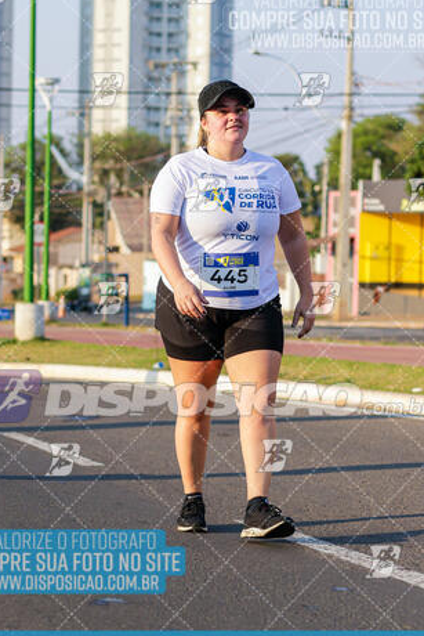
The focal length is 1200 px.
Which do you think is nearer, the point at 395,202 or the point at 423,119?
the point at 395,202

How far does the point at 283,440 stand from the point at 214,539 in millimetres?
3449

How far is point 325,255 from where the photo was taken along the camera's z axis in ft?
169

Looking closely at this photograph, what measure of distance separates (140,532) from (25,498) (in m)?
1.07

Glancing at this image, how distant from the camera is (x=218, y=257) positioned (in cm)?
524

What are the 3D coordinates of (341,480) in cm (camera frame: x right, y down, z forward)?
(76, 94, 696)

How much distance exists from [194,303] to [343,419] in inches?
209

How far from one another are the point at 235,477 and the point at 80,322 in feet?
92.8

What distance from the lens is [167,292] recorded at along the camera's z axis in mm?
5363

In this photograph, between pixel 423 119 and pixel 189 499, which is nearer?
pixel 189 499

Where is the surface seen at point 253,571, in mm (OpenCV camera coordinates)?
(161, 985, 4645)

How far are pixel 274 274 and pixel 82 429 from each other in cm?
419

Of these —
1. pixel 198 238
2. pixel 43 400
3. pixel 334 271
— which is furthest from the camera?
pixel 334 271

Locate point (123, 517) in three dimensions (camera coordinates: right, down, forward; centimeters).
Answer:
(-43, 96, 576)

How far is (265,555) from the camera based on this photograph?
16.3ft

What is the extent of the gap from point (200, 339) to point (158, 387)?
801 centimetres

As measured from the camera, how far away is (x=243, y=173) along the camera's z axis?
5250mm

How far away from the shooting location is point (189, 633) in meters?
3.81

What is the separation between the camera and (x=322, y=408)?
10956 mm

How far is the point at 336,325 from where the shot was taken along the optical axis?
34492mm

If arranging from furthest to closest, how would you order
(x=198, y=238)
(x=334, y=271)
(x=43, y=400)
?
(x=334, y=271)
(x=43, y=400)
(x=198, y=238)

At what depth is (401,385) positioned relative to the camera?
1263 centimetres

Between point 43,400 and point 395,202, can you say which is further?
point 395,202
